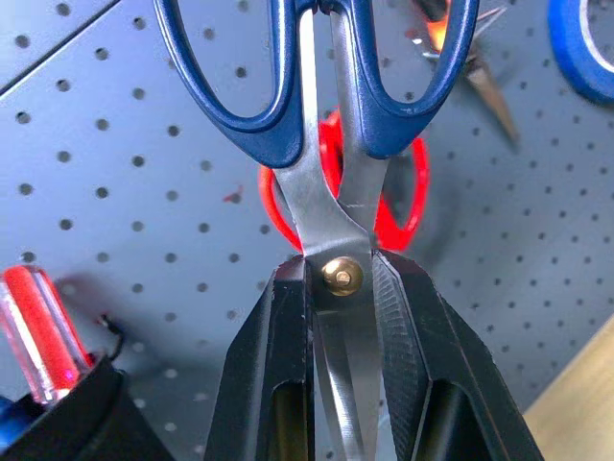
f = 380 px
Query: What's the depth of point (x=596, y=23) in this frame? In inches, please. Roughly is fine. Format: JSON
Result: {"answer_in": 10}
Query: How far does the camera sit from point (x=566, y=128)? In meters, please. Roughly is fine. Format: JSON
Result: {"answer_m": 0.26}
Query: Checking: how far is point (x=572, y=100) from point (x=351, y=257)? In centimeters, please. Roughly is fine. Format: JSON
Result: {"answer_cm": 25}
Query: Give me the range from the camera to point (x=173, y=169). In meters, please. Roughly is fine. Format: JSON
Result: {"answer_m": 0.21}
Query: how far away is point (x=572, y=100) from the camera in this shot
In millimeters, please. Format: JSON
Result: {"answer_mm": 255}
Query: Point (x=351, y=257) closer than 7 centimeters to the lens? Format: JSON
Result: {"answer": false}
